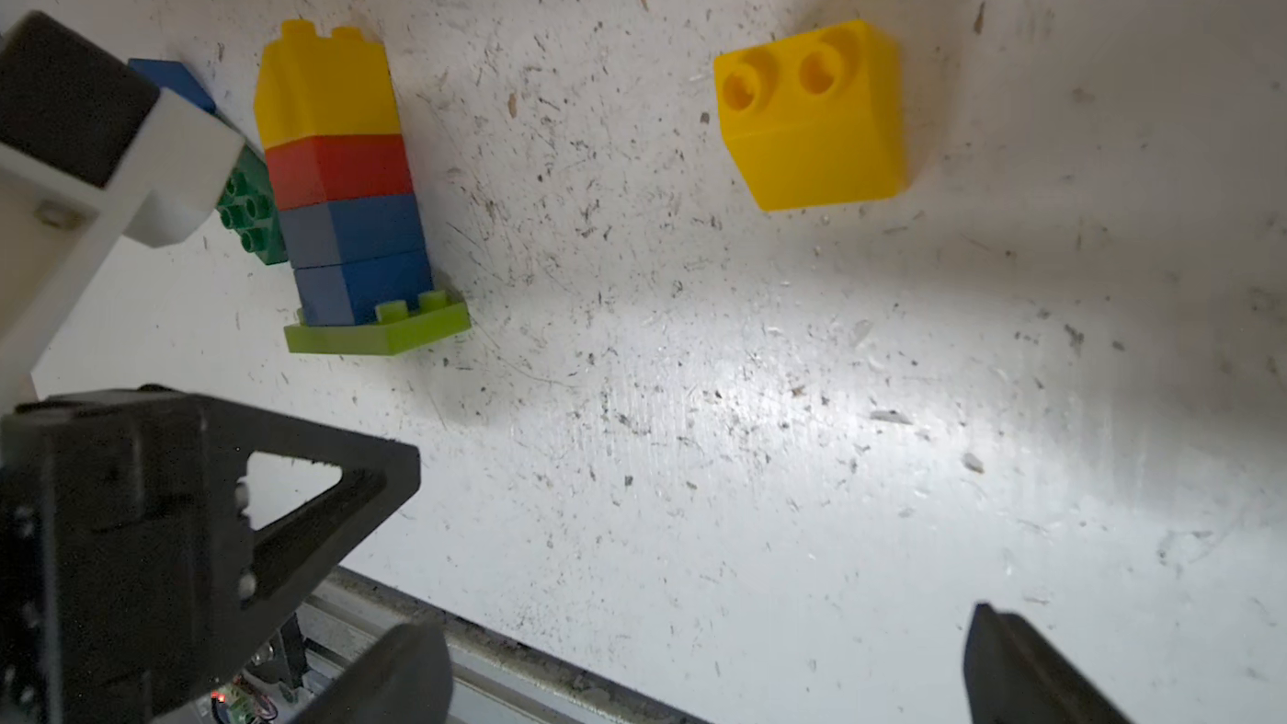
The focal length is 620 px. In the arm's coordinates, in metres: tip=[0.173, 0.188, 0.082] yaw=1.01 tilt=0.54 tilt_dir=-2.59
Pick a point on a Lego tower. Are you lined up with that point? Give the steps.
Lego tower: pixel (349, 190)
Where the gripper would land: (841, 450)
Gap right in the image: about -0.158 m
Gap up in the image: about 0.060 m
Image right, in the arm's axes = (cos(yaw), sin(yaw)) = (cos(1.01), sin(1.01)) = (0.532, 0.847)
Image up, in the arm's axes = (-sin(yaw), cos(yaw)) = (-0.847, 0.532)
Move = gap right * image right + gap up * image up = -0.158 * (0.532, 0.847) + 0.060 * (-0.847, 0.532) = (-0.135, -0.102) m
Goal = tip + move = (0.173, 0.188) + (-0.135, -0.102) = (0.038, 0.086) m
Distance to move = sqrt((-0.135)^2 + (-0.102)^2) = 0.169 m
Lined up (within 0.02 m)? 0.169 >= 0.02, so no
